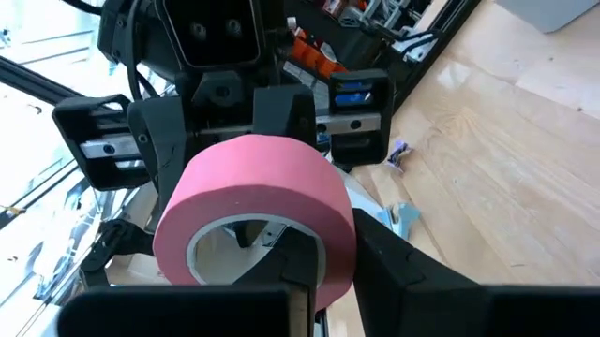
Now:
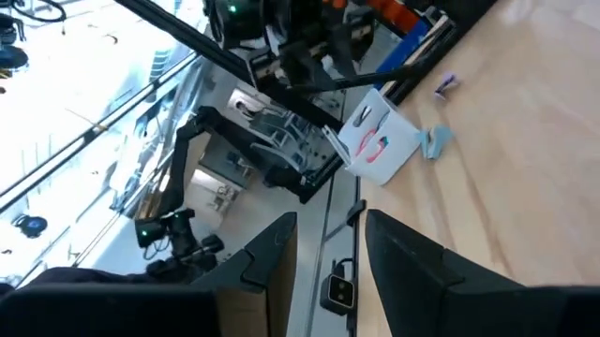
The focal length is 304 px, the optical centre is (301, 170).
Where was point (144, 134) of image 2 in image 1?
[78, 206]
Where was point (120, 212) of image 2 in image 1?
[47, 301]
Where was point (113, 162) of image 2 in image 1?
[39, 243]
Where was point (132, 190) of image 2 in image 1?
[64, 272]
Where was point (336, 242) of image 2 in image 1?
hidden
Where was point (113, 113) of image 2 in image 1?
[37, 189]
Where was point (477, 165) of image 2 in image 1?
[456, 255]
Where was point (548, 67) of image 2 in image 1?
[508, 139]
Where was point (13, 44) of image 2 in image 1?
out of view
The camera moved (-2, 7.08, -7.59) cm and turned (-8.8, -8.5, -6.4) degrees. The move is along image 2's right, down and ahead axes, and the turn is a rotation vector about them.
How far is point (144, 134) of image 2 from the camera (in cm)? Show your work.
Match in image 1: (78, 206)
Lens distortion: small
Corrected for the turn = (78, 206) rotated by (8.8, 8.5, 6.4) degrees = (141, 138)
Parallax in y = 138 - 134 = 4 px, too small to triangulate
Depth by eye ≈ 430.6 cm
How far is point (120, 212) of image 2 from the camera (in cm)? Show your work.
Match in image 1: (47, 301)
Lens distortion: small
Corrected for the turn = (47, 301) rotated by (8.8, 8.5, 6.4) degrees = (116, 216)
Parallax in x = 116 - 120 = -4 px, too small to triangulate
Depth by eye ≈ 435.7 cm
